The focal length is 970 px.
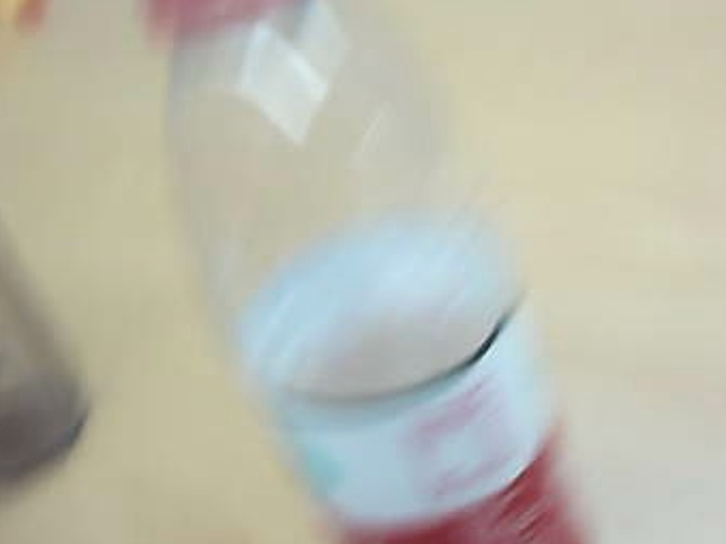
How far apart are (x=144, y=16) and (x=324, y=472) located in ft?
2.335

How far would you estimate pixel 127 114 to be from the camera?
0.671 metres

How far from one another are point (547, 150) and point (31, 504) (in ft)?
0.934

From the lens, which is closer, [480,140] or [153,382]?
[153,382]

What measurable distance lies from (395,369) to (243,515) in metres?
0.186

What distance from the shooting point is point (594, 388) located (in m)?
0.347

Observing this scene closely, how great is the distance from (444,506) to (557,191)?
27.8cm

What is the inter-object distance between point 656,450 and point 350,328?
17.7 centimetres

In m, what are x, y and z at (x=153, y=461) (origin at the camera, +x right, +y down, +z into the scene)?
(-0.082, 0.074, 0.383)

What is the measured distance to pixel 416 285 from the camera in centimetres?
18.1

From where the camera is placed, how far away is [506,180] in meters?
0.471

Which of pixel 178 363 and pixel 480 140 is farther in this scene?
pixel 480 140

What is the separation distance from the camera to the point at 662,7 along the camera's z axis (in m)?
0.573

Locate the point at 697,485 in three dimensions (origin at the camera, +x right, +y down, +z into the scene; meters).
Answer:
(0.104, 0.066, 0.303)

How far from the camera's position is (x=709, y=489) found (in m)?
0.300

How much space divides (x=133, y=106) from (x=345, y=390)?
0.540 m

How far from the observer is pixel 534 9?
61.9 centimetres

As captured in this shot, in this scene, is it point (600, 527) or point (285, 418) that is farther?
point (600, 527)

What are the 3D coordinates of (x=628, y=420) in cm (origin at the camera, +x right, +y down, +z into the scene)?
(9.0, 5.0, 33.1)

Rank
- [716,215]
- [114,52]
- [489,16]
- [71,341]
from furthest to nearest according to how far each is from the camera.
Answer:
[114,52] > [489,16] > [71,341] > [716,215]

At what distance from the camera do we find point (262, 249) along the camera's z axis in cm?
17.6

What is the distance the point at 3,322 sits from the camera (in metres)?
0.361

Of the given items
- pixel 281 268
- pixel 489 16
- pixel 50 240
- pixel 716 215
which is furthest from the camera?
pixel 489 16
